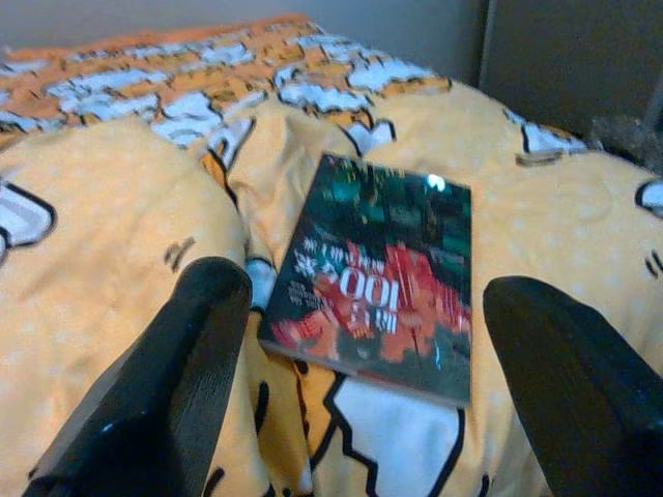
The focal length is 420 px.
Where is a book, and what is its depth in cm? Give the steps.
Position in the image: (383, 274)
Opposite edges: (290, 245), (470, 297)
Size in pixels = √((470 − 290)² + (297 − 245)²) = 187 px
Physical size ≈ 13.8 cm
Distance = focal length × physical size ÷ size in pixels = 420 × 13.8 ÷ 187 = 31.0 cm
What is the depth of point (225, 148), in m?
0.399
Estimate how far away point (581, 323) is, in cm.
7.5
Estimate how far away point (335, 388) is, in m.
0.258
